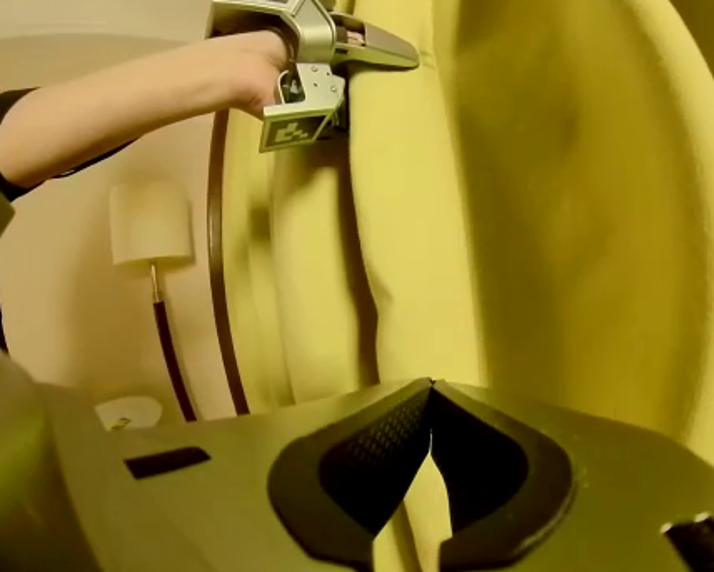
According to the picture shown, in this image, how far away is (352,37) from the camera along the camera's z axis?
0.15m

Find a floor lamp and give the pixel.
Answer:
(152, 229)

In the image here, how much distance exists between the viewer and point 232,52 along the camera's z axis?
143mm

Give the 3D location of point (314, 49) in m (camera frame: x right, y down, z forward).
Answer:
(-0.044, -0.171, 0.143)

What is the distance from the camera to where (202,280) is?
1.44 meters

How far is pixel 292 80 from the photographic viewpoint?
0.515 feet

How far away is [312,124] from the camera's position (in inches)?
7.15

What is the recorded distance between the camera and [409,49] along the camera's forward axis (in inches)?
7.11

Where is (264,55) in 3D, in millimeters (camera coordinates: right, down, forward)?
(-83, -168, 148)

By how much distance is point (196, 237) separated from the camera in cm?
143.3

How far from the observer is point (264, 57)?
0.487 feet
